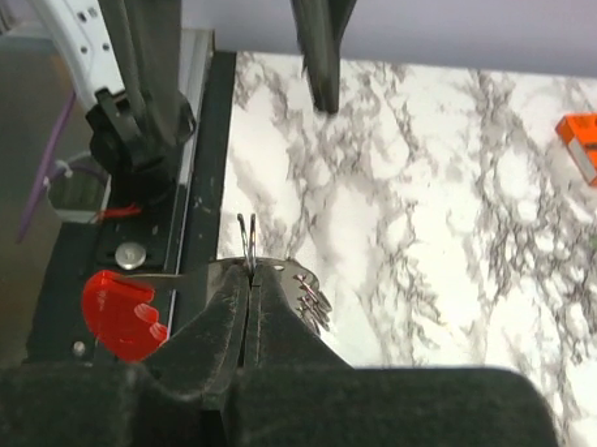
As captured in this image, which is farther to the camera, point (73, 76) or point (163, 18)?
point (73, 76)

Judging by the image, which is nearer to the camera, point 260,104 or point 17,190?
point 17,190

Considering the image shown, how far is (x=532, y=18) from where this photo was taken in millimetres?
719

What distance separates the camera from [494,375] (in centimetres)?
3.5

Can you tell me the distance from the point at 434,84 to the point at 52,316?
0.56 metres

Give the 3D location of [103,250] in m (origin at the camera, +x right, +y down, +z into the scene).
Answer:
(-0.196, 0.027, 0.506)

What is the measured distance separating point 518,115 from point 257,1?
383 mm

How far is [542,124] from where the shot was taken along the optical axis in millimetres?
689

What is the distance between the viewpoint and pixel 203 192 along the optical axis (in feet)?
1.87

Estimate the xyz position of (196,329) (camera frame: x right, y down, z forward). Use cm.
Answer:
(-1.9, 2.0, 9.6)

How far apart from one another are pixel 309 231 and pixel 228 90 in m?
0.24

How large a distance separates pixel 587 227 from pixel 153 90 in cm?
60.6

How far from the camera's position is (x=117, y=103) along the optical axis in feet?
1.41

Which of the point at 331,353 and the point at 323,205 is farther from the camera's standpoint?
the point at 323,205

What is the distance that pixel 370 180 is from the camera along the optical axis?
60.3cm

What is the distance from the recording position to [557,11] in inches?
27.89

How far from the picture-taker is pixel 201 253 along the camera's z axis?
52.9 centimetres

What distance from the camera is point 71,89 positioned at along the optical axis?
2.067 ft

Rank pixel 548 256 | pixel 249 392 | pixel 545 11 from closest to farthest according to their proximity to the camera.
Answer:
pixel 249 392, pixel 548 256, pixel 545 11

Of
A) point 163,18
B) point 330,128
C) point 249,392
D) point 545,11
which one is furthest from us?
point 545,11

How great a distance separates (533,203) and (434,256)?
0.15m

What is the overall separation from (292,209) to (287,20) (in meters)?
0.30

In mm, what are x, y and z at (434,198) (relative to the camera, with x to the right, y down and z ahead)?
(157, -29, 598)
